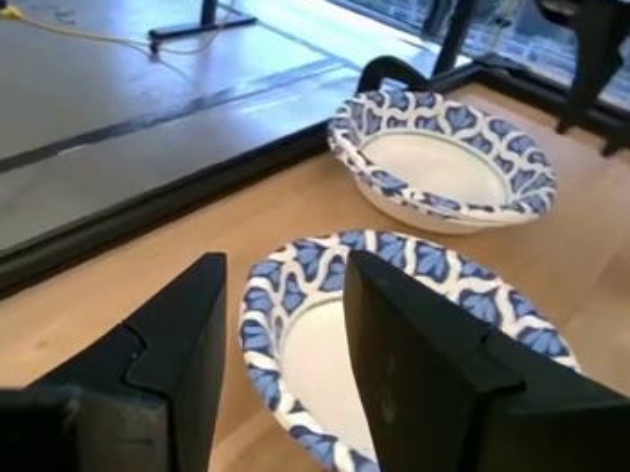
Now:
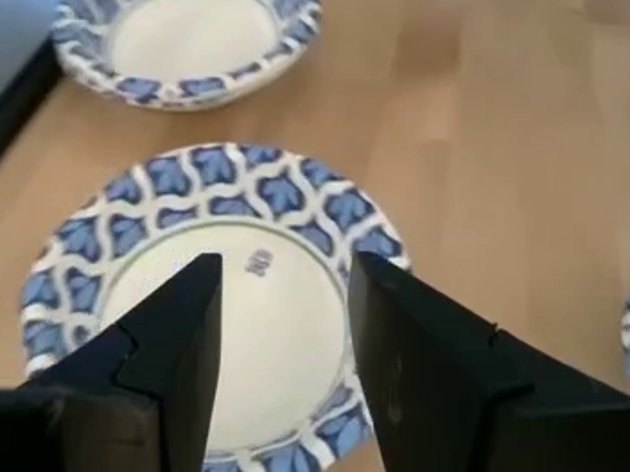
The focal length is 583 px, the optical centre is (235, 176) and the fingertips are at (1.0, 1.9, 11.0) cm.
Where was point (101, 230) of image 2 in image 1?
[323, 260]
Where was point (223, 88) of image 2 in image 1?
[458, 211]
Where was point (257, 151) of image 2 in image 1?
[473, 267]
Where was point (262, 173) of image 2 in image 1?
[470, 285]
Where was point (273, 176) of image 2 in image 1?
[479, 292]
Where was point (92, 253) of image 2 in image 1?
[310, 273]
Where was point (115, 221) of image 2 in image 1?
[335, 261]
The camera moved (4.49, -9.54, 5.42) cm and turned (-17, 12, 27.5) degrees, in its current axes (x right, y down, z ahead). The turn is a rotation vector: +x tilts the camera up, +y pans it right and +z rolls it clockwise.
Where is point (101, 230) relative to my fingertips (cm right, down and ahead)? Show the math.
Match in image 1: (323, 260)
Lens distortion: small
With the camera's turn undone = (323, 260) rotated by (17, -12, -27.5) degrees = (192, 71)
Disparity in y = 71 - 230 = -159 px
Pixels from centre = 71 - 176 = -105 px
Depth = (focal length * move down - pixels from centre * move ahead) / disparity = (583 * (-9.54) - (-105) * 5.42) / (-159) = (-5561.82 - (-569.1)) / (-159) = -4992.72 / (-159) = 31.4 cm
Right of the camera = (x - centre x) * depth / focal length = (101 - 235) * 31.4 / 583 = -7.2 cm
Down from the camera = (y - centre y) * depth / focal length = (230 - 176) * 31.4 / 583 = 2.9 cm
From the fingertips = (right, down, depth) - fingertips = (-7.2, 2.9, 31.4) - (1.0, 1.9, 11.0) = (-8.2, 1.0, 20.4) cm
Between the fingers? no
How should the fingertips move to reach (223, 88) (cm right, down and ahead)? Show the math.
Match in image 1: (458, 211)
Lens distortion: small
With the camera's turn undone = (458, 211) rotated by (17, -12, -27.5) degrees = (288, -35)
Disparity in y = -35 - 88 = -123 px
Pixels from centre = -35 - 176 = -211 px
Depth = (focal length * move down - pixels from centre * move ahead) / disparity = (583 * (-9.54) - (-211) * 5.42) / (-123) = (-5561.82 - (-1143.62)) / (-123) = -4418.2 / (-123) = 35.9 cm
Right of the camera = (x - centre x) * depth / focal length = (223 - 235) * 35.9 / 583 = -0.7 cm
Down from the camera = (y - centre y) * depth / focal length = (88 - 176) * 35.9 / 583 = -5.4 cm
From the fingertips = (right, down, depth) - fingertips = (-0.7, -5.4, 35.9) - (1.0, 1.9, 11.0) = (-1.7, -7.3, 24.9) cm
Between the fingers? no
